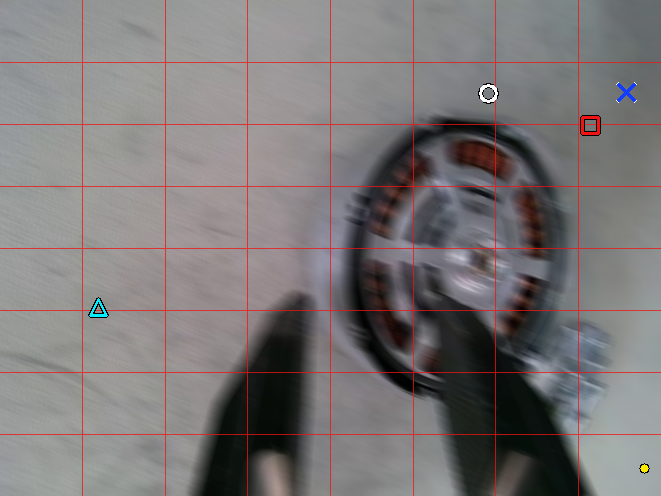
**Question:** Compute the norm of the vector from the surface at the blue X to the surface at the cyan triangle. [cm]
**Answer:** approx. 25.3 centimeters

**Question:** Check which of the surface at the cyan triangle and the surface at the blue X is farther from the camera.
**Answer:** the surface at the blue X

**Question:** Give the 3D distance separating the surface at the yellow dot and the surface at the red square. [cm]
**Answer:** approx. 20.4 centimeters

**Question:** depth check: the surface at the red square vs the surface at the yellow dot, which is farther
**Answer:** the surface at the yellow dot

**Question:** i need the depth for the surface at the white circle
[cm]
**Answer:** approx. 16.8 centimeters

